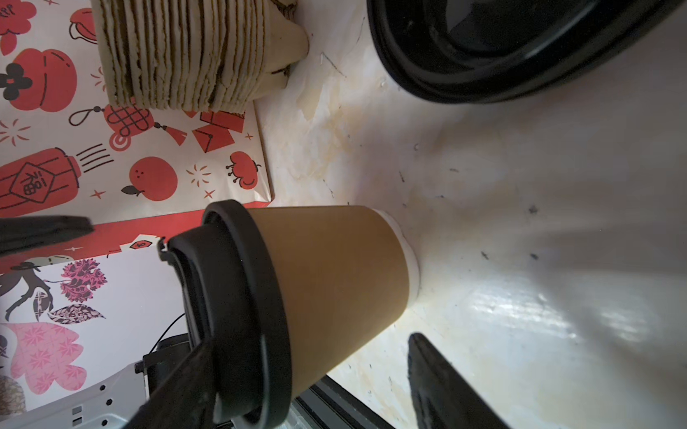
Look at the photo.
**Question:** Which one's nearer, the point at (406, 28) or the point at (131, 89)?
(A) the point at (131, 89) (B) the point at (406, 28)
**Answer:** B

**Question:** What depth does the camera see the cup seen at (334, 283) at?
(A) 7.3 centimetres (B) 11.5 centimetres
**Answer:** B

**Question:** So how far away from us is the point at (592, 184) in this picture?
(A) 5.0 centimetres (B) 9.4 centimetres
**Answer:** B

